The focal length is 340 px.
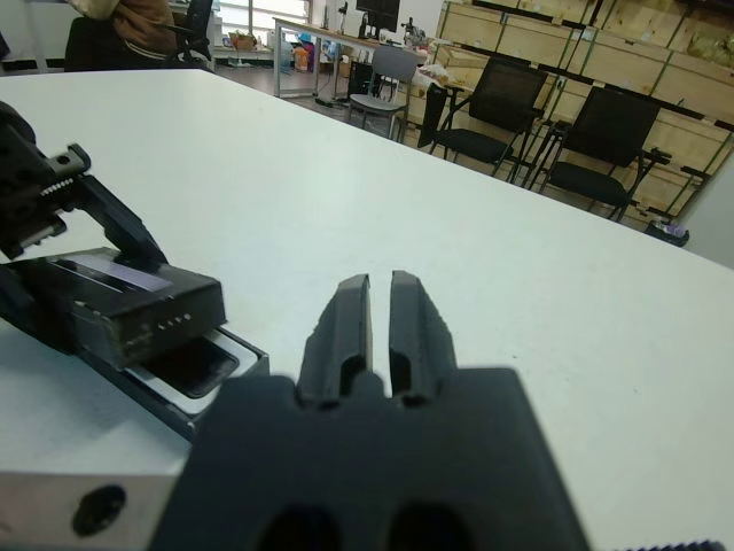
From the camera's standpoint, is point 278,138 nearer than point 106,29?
Yes

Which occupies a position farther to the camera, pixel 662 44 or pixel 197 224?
pixel 662 44

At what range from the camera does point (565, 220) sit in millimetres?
509

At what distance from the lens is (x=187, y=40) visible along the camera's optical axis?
1.80 metres

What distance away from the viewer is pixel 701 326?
33.5cm

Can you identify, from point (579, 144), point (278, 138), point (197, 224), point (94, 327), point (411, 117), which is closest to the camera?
point (94, 327)

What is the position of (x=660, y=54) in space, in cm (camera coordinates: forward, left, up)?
(174.5, -149.5, 127.5)

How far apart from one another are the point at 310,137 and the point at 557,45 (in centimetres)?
227.3

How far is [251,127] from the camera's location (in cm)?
56.2

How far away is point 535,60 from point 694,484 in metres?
2.66

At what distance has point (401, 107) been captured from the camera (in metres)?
2.29

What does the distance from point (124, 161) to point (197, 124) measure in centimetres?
19.6

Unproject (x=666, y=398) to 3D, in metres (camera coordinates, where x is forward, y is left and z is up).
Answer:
(0.238, -0.204, -0.074)

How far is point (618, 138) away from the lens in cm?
185.5

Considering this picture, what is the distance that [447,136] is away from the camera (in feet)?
6.82

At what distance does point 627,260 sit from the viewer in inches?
17.08

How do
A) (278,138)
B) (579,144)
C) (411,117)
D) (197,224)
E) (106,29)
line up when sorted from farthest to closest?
(411,117), (579,144), (106,29), (278,138), (197,224)

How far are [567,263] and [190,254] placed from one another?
0.38m

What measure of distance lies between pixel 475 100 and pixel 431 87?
317 mm

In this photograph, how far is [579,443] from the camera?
0.19 m

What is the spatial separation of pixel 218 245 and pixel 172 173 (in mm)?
156

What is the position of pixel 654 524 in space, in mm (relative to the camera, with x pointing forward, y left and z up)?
(162, -135, -113)
